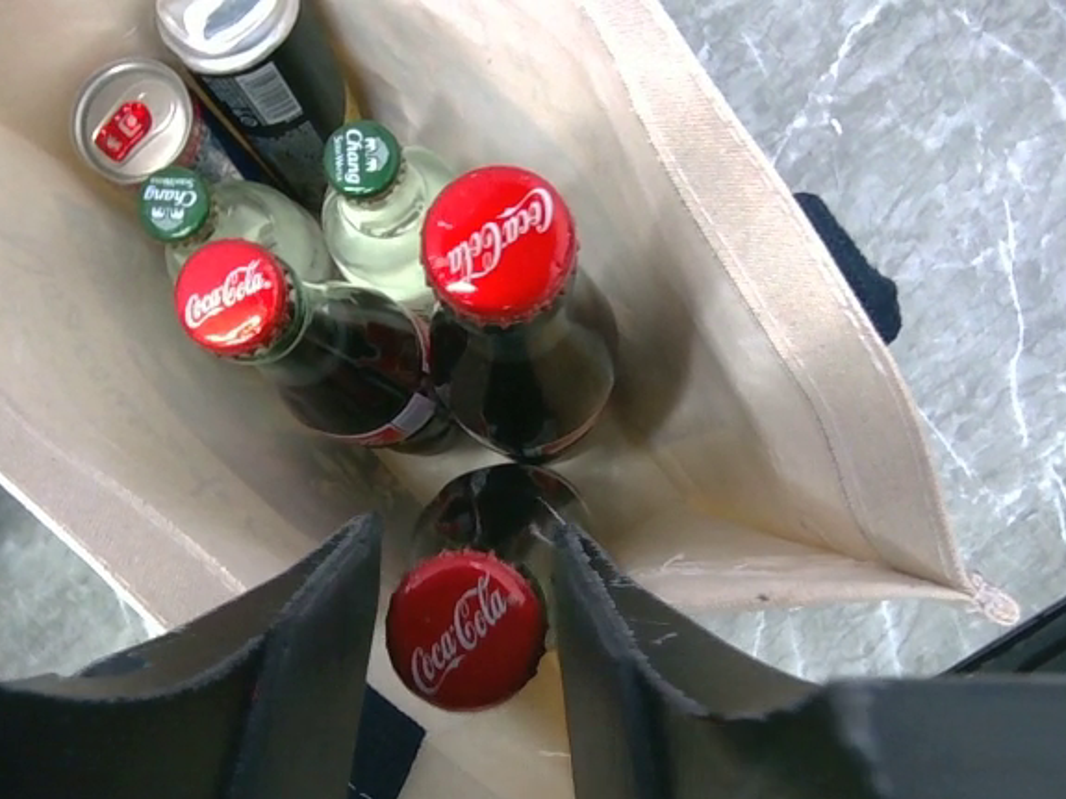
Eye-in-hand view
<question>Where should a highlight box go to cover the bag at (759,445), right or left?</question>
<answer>right</answer>
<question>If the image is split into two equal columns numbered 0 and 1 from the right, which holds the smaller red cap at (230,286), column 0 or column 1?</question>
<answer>column 1</answer>
